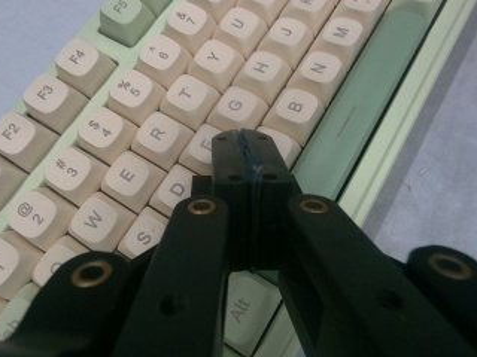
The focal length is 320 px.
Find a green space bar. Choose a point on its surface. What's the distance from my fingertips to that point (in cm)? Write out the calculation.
Where the fingertips would meet: at (236, 164), depth ≈ 10.8 cm
Green space bar: at (324, 167), depth ≈ 10.8 cm
Forward = object depth - fingertip depth = 10.8 - 10.8 = 0.0 cm
Right of the fingertips ≈ 2.9 cm
Down from the fingertips ≈ 0.1 cm
Straight-line distance = √(forward² + right² + down²) = √(0.0² + 2.9² + 0.1²) = 2.9 cm
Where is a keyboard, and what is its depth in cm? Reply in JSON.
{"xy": [313, 70], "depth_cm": 12.0}
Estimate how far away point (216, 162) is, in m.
0.091
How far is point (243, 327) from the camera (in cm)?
9.4
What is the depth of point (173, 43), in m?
0.127
